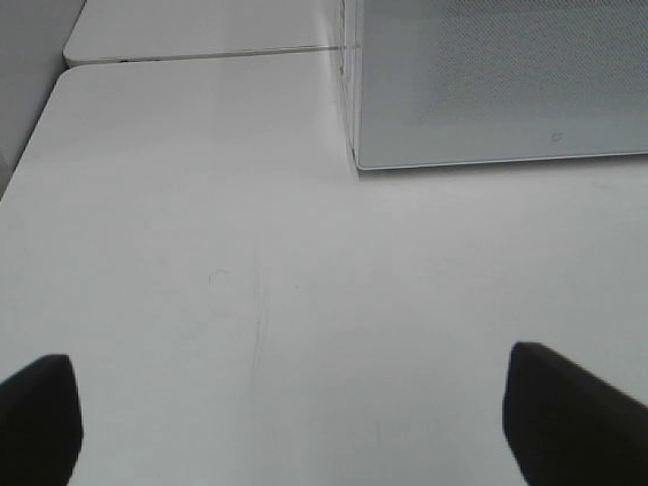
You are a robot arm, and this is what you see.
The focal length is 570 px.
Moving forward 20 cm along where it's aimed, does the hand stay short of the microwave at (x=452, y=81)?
Yes.
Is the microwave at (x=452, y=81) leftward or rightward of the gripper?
Right.
